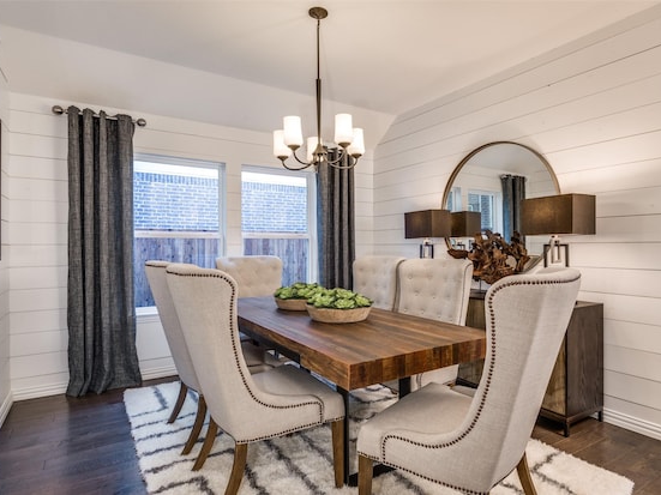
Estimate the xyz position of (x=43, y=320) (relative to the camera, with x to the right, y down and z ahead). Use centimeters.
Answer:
(-216, 55, 322)

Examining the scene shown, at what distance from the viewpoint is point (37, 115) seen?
126 inches

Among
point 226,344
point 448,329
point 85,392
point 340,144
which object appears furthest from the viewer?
point 85,392

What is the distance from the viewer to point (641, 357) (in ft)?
7.94

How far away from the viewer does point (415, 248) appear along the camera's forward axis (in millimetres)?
4114

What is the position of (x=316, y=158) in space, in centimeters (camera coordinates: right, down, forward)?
(-9, -54, 255)

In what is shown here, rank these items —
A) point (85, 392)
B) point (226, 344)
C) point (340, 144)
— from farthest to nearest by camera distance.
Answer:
point (85, 392)
point (340, 144)
point (226, 344)

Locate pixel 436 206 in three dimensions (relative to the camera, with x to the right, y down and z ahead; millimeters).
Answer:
(995, -383, 3862)

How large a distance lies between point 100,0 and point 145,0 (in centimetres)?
26

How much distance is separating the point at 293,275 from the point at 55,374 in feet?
7.13

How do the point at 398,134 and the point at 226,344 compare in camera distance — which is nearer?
the point at 226,344

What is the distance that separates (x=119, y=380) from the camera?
333 cm

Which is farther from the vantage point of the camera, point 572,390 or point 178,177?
point 178,177

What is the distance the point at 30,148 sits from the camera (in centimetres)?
318

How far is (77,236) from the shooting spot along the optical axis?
316 cm

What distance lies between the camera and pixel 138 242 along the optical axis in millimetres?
3677

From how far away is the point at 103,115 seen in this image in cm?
326

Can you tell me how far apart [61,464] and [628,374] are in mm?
3244

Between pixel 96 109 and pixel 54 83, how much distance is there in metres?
0.33

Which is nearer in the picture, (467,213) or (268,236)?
(467,213)

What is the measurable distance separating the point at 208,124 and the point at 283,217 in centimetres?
116

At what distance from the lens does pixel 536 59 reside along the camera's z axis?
297 cm

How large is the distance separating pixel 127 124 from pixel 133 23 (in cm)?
89
